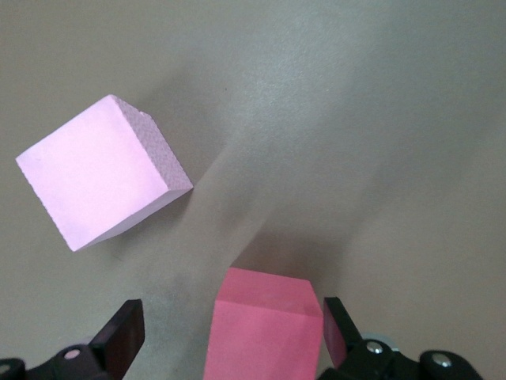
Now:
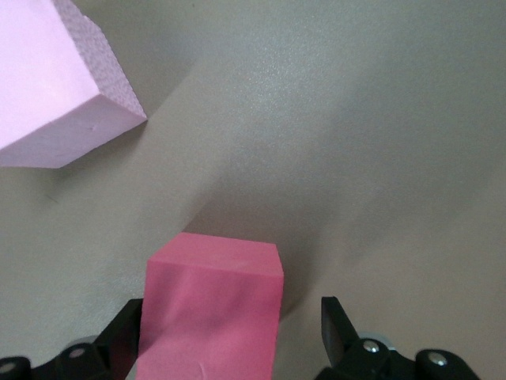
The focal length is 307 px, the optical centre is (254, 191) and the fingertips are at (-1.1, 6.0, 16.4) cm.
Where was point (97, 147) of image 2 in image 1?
[153, 213]
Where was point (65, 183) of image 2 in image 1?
[128, 244]
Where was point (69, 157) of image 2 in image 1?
[132, 225]
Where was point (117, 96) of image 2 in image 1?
[176, 182]
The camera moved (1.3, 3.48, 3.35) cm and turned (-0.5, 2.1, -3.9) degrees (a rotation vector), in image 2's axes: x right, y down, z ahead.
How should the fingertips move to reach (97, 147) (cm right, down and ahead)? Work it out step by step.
In image 1: (153, 213)
Lens distortion: small
With the camera's turn undone = (153, 213) rotated by (0.5, -2.1, 3.9) degrees = (139, 203)
Disparity in y = 203 − 147 = 56 px
Pixels from centre = 203 − 191 = 12 px
Depth = (focal length × move down − pixels from centre × move ahead) ÷ disparity = (307 × 3.48 − 12 × 3.35) ÷ 56 = (1068.36 − 40.2) ÷ 56 = 1028.16 ÷ 56 = 18.4 cm
Right of the camera = (x − centre x) × depth ÷ focal length = (97 − 254) × 18.4 ÷ 307 = -9.4 cm
Down from the camera = (y − centre y) × depth ÷ focal length = (147 − 191) × 18.4 ÷ 307 = -2.6 cm
Offset = (right, down, depth) − fingertips = (-9.4, -2.6, 18.4) − (-1.1, 6.0, 16.4) = (-8.3, -8.6, 2.0) cm
Is that point where the fingertips would close? no
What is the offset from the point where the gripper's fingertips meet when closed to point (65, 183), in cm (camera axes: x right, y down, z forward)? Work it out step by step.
In image 1: (128, 244)
Lens distortion: small
With the camera's turn undone = (128, 244) rotated by (0.5, -2.1, 3.9) degrees = (112, 233)
Disparity in y = 233 − 183 = 50 px
Pixels from centre = 233 − 191 = 42 px
Depth = (focal length × move down − pixels from centre × move ahead) ÷ disparity = (307 × 3.48 − 42 × 3.35) ÷ 50 = (1068.36 − 140.7) ÷ 50 = 927.66 ÷ 50 = 18.6 cm
Right of the camera = (x − centre x) × depth ÷ focal length = (65 − 254) × 18.6 ÷ 307 = -11.5 cm
Down from the camera = (y − centre y) × depth ÷ focal length = (183 − 191) × 18.6 ÷ 307 = -0.5 cm
Offset = (right, down, depth) − fingertips = (-11.5, -0.5, 18.6) − (-1.1, 6.0, 16.4) = (-10.4, -6.5, 2.2) cm
Is that point where the fingertips would close? no
